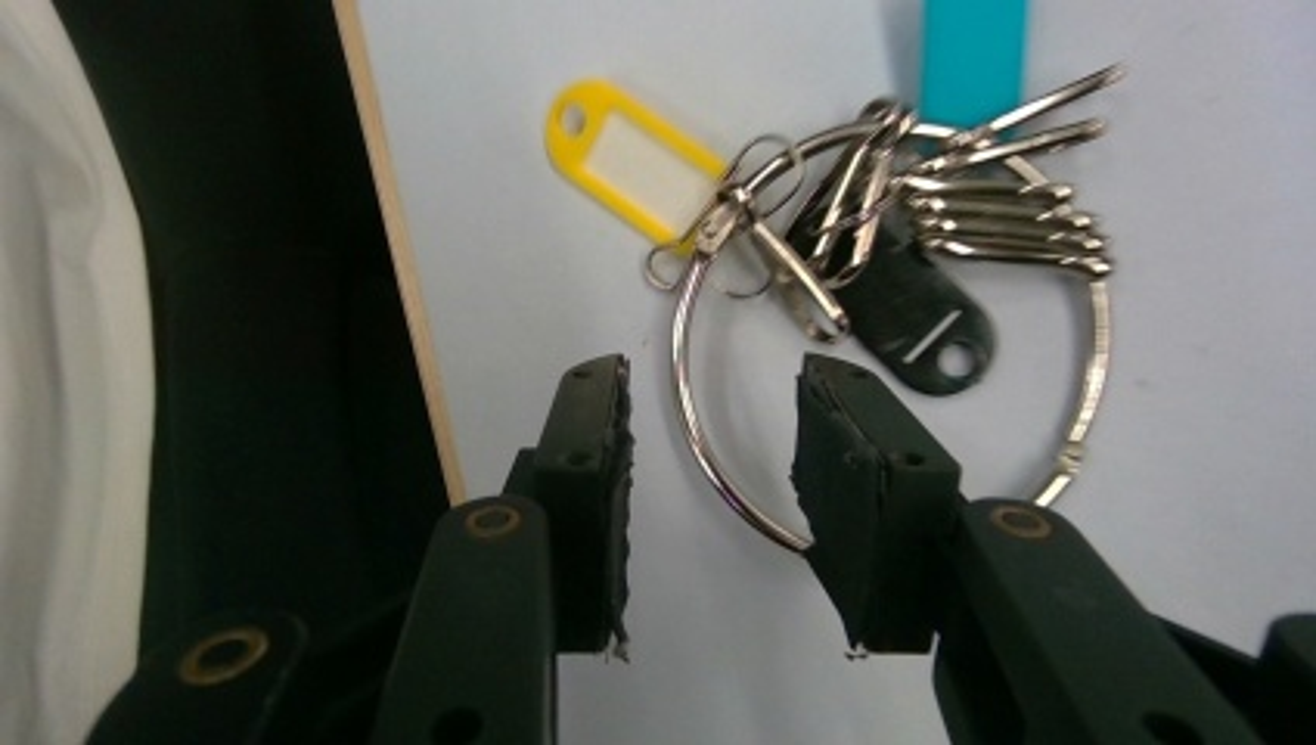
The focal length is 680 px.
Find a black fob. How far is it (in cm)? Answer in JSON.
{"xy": [914, 318], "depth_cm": 13.8}
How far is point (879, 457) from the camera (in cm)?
7.6
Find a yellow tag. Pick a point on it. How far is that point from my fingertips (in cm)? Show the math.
Where the fingertips would meet: at (710, 411), depth ≈ 11.2 cm
Yellow tag: at (647, 166), depth ≈ 15.0 cm
Ahead = object depth − fingertip depth = 15.0 − 11.2 = 3.8 cm
Right of the fingertips ≈ -1.1 cm
Down from the fingertips ≈ -5.2 cm
Total distance = √(ahead² + right² + down²) = √(3.8² + (-1.1)² + (-5.2)²) = 6.5 cm
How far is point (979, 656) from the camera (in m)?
0.063
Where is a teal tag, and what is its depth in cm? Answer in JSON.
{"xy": [976, 54], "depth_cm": 13.5}
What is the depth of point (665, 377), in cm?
14.6
